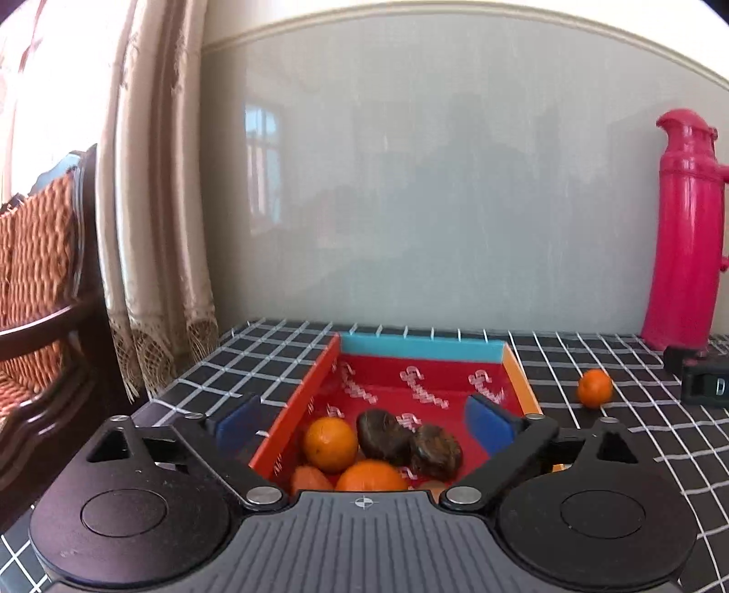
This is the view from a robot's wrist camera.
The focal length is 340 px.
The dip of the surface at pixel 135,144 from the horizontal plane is 88°.
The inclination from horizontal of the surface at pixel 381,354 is 84°.
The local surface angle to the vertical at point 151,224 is 0°.
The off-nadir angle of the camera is 74°.
